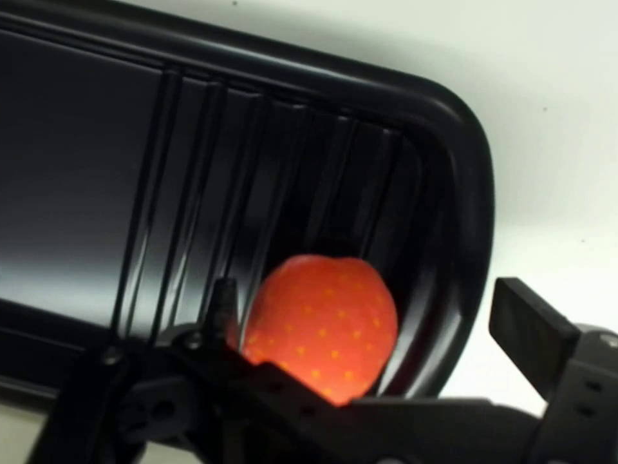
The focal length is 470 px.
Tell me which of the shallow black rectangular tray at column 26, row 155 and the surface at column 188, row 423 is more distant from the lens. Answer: The shallow black rectangular tray at column 26, row 155 is further away.
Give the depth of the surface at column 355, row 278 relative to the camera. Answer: Roughly 16.0cm from the viewpoint.
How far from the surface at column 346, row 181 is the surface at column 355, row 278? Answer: The distance is about 4.3cm.
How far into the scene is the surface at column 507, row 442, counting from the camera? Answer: Roughly 8.9cm from the viewpoint.
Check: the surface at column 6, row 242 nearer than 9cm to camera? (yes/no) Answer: No
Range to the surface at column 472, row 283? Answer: Around 16.0cm.
